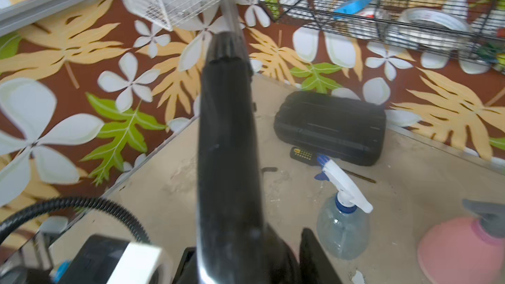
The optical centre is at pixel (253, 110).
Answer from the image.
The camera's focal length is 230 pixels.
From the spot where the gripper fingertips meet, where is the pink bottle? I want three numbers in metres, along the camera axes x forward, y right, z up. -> (0.210, 0.269, -0.116)
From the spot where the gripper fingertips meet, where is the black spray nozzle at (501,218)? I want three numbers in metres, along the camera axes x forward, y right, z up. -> (0.163, 0.272, -0.061)
